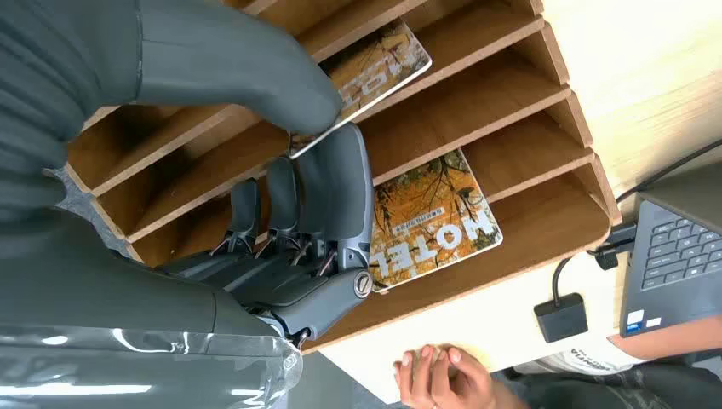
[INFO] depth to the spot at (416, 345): 50.6cm
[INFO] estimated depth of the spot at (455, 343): 51.2cm
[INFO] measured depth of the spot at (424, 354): 50.5cm
